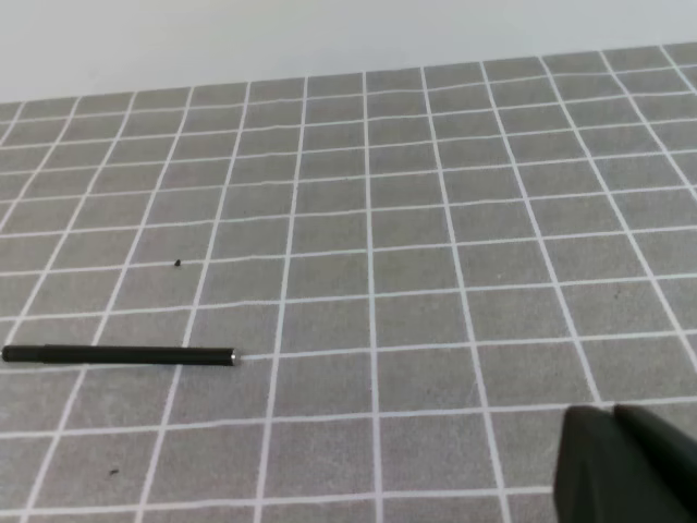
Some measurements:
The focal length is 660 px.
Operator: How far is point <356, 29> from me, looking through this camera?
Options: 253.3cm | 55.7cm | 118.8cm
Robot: 55.7cm
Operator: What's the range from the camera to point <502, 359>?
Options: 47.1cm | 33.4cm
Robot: 33.4cm
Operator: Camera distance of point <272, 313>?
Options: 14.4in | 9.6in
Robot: 14.4in
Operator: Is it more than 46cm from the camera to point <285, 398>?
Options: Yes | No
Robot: No
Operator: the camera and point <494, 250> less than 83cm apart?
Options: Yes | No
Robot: Yes
